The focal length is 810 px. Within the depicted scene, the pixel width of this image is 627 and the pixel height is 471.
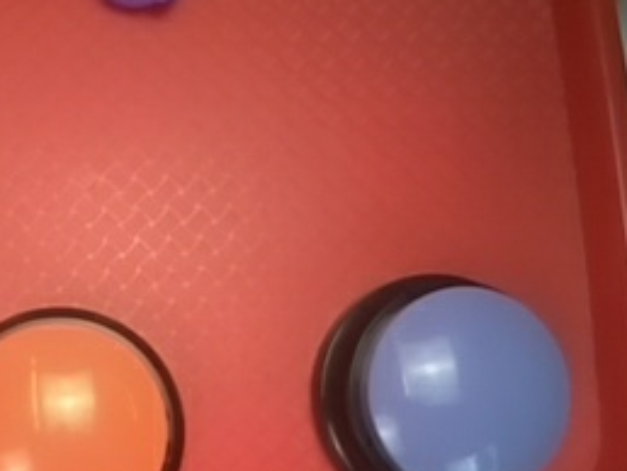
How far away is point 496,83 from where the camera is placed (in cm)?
35.4

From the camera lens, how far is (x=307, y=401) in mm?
301

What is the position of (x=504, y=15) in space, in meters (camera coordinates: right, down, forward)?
(0.075, -0.087, 0.362)

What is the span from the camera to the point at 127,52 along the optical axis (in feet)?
1.033

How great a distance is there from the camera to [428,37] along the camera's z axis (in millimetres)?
350

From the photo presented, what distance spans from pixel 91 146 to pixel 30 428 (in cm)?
11.4

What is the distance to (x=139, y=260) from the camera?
0.296m

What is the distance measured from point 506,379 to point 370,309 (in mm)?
51

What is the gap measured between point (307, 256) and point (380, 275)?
2.9 centimetres

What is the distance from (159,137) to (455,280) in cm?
12.1

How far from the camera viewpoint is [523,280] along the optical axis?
1.105ft

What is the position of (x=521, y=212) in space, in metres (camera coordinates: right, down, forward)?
(0.079, -0.008, 0.343)

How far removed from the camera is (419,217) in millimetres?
331

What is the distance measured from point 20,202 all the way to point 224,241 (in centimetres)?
7.8

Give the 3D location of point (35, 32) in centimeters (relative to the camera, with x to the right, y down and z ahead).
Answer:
(-10.4, -8.0, 30.7)

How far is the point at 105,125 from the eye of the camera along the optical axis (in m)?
0.305

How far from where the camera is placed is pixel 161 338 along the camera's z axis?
29.1 centimetres

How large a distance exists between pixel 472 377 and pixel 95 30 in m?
0.188
